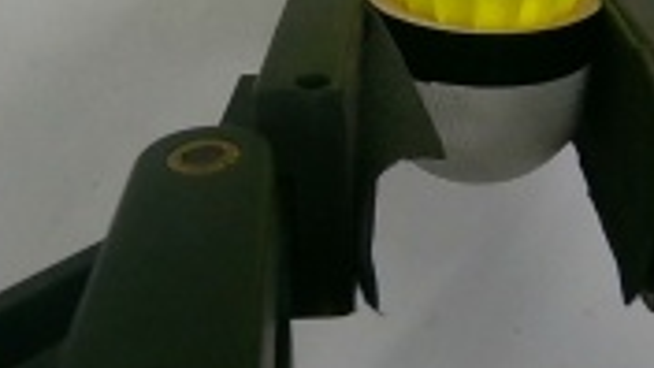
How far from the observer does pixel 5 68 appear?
0.12 m

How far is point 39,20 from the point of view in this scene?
120 millimetres

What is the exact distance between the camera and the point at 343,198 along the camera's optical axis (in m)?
0.08

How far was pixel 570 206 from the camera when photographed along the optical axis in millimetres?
141

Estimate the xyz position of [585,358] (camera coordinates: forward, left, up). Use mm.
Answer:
(152, -49, -33)

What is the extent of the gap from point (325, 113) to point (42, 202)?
0.07m

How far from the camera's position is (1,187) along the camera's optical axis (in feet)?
0.42

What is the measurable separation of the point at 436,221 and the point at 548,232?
21 mm

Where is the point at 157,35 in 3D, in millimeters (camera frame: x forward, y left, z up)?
(123, 25, 22)

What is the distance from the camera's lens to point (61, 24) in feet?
0.40

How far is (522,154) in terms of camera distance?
9.4cm

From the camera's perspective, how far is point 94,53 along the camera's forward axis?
122 mm

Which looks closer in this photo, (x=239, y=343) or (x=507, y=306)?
(x=239, y=343)

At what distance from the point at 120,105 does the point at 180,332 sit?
0.07m

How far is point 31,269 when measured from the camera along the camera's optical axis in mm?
132

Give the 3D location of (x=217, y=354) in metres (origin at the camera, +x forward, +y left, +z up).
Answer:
(0.058, 0.007, -0.011)

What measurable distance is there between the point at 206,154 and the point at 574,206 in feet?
0.27

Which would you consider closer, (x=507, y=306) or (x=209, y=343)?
(x=209, y=343)

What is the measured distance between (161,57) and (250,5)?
15mm

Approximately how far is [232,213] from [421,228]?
7.2cm
